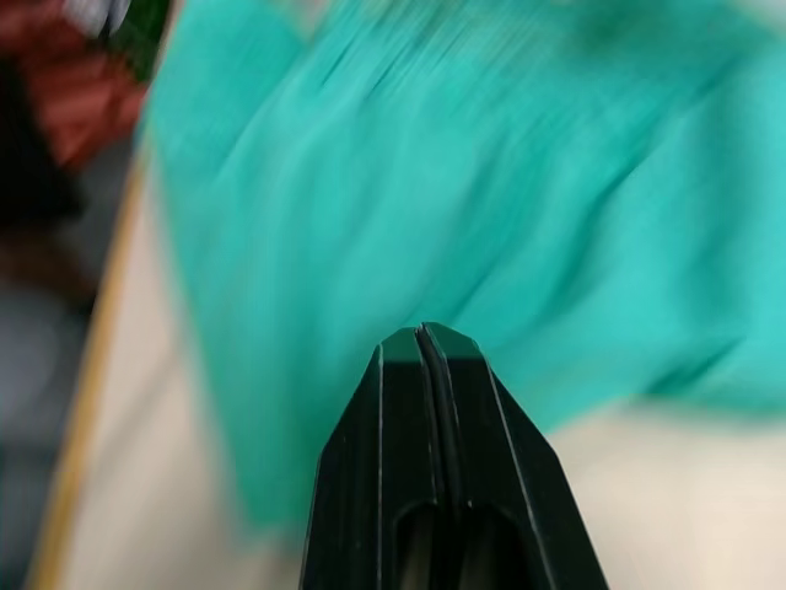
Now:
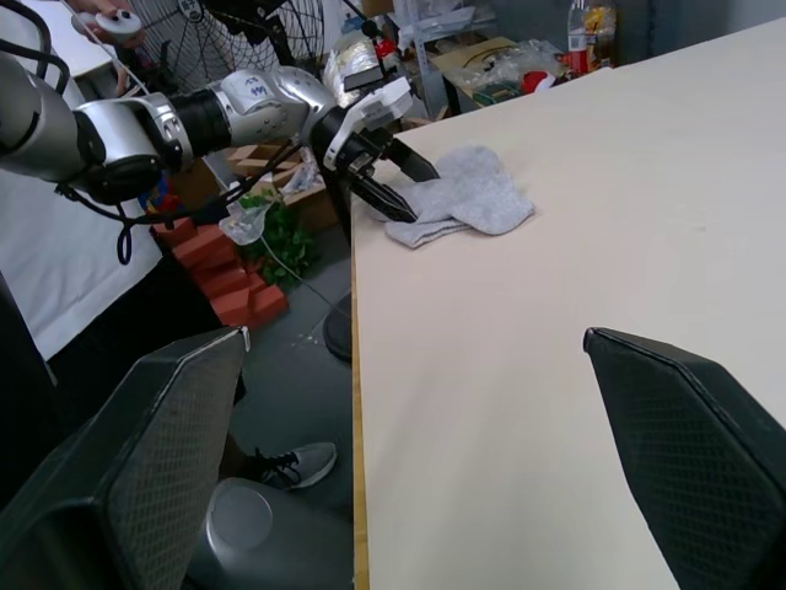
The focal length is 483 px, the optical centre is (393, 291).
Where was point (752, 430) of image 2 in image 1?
on the gripper
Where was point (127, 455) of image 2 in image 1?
on the gripper
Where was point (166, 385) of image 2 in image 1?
on the gripper
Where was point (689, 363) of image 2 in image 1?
on the gripper
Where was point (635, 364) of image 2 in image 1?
on the gripper
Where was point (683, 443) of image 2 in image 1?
on the gripper
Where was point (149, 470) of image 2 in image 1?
on the gripper
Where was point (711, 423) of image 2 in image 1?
on the gripper
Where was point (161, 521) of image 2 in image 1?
on the gripper
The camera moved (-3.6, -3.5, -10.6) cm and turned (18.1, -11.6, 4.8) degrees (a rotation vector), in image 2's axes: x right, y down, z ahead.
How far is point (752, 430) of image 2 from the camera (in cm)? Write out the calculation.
In image 1: it moves with the camera, so can't triangulate
Estimated depth ≈ 6.1 cm
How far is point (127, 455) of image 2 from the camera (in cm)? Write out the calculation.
In image 1: it moves with the camera, so can't triangulate
Estimated depth ≈ 5.7 cm
